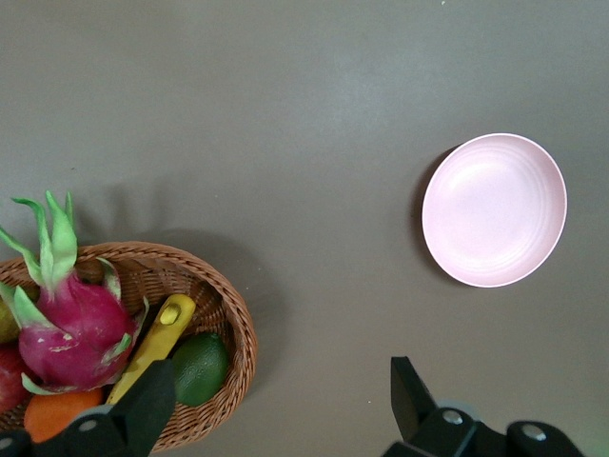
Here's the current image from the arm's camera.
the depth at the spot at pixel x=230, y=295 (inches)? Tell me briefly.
Around 15.6 inches.
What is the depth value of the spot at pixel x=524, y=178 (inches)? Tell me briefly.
Depth: 18.8 inches.
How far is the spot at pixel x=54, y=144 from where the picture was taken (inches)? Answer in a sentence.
It's 16.3 inches away.
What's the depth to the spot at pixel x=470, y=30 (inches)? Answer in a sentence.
The depth is 17.7 inches.
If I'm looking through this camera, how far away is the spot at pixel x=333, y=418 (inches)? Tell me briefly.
Looks like 20.0 inches.
